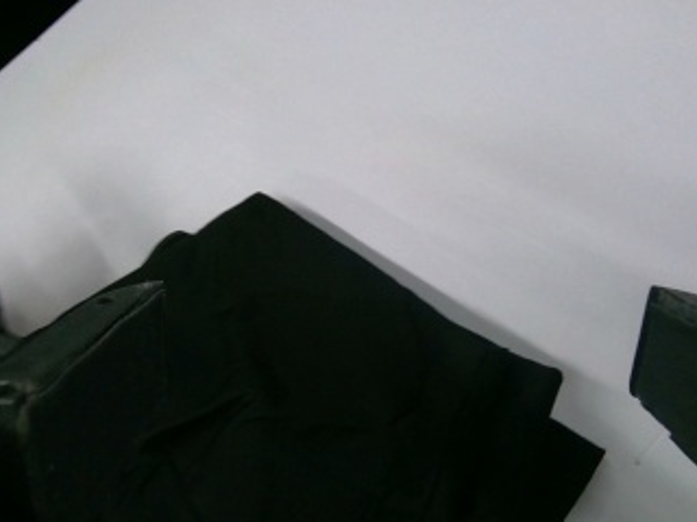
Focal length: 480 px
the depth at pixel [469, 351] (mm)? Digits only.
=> 164
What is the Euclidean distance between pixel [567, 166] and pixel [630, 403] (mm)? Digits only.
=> 95
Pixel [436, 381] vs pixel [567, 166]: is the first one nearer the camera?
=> yes
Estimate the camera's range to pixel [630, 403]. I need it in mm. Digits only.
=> 142
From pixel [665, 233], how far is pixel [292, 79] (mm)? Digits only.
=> 217
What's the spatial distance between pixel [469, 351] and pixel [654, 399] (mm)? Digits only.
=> 78
